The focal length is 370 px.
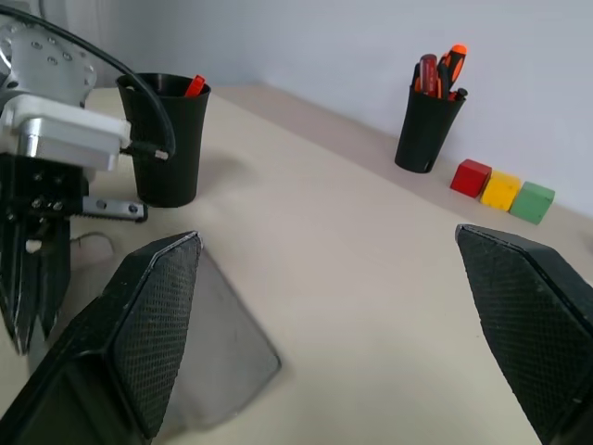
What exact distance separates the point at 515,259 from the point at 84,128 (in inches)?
7.58

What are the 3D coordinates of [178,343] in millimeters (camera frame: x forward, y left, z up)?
(82, 26, -28)

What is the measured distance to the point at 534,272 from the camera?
69 mm

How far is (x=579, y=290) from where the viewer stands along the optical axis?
0.208 ft

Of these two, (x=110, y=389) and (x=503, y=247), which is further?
(x=503, y=247)

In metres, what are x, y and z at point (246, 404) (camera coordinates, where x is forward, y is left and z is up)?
(0.206, 0.027, -0.104)

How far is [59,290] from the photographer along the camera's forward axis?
0.714 feet

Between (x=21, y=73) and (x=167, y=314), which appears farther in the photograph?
(x=21, y=73)

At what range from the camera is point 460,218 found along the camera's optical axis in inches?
17.67

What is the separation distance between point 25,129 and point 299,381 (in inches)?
7.83

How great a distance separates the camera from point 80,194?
22.1 cm

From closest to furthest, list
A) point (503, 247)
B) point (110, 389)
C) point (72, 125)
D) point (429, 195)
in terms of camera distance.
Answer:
point (110, 389) < point (503, 247) < point (72, 125) < point (429, 195)

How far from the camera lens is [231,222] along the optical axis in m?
0.359

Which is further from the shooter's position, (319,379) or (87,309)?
(319,379)

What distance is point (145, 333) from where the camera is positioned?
2.61 inches

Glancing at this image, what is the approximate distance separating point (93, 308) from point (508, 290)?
0.267 ft

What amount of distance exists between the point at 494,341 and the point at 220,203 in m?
0.329

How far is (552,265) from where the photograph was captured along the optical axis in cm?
6.9

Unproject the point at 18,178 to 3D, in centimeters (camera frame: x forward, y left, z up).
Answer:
(19.4, 14.8, 2.3)

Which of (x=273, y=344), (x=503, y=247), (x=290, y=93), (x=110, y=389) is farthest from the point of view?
(x=290, y=93)

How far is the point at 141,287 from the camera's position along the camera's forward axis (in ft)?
0.220

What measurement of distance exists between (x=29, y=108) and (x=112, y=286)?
0.489ft

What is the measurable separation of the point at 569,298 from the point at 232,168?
1.389ft
